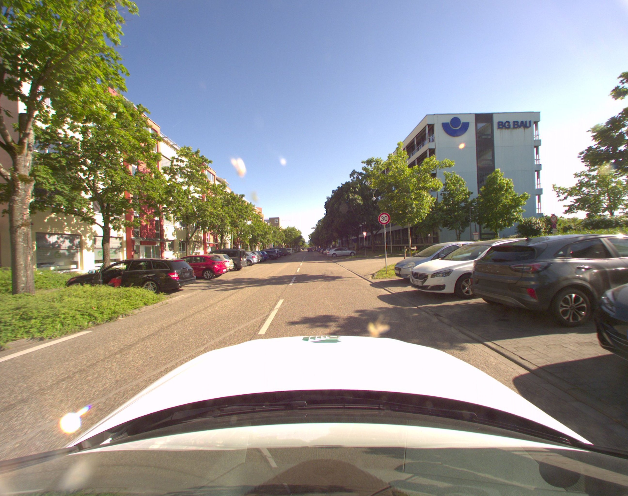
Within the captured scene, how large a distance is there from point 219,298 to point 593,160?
12065 mm

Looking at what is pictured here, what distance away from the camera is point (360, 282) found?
35.0 feet

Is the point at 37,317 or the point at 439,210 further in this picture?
the point at 439,210

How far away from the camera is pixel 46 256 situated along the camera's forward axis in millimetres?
15728

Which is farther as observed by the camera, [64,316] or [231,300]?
[231,300]

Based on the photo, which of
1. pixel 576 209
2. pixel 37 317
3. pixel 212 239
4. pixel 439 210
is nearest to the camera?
pixel 37 317

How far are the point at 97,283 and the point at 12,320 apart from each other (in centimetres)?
392

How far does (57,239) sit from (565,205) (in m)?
37.7

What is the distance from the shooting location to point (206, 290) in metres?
10.1

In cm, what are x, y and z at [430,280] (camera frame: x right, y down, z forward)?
(315, 93, 661)

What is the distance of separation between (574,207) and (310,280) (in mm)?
22122

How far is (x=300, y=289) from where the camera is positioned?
9039 mm

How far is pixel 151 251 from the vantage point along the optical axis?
25224 mm

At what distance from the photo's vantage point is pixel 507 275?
14.6 feet

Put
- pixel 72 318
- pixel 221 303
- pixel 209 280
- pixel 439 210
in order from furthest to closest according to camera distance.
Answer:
pixel 439 210
pixel 209 280
pixel 221 303
pixel 72 318

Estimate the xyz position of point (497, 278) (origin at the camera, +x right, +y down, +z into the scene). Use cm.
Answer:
(357, 63, 469)

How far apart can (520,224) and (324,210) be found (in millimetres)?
26172

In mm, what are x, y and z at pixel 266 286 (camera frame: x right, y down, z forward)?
(-2219, 1698, 10095)

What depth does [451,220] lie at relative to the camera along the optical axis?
2683 centimetres

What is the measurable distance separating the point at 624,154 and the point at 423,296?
6.43 m

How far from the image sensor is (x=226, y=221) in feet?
101

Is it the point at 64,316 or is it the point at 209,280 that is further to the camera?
the point at 209,280

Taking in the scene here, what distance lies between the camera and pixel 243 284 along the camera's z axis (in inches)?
452
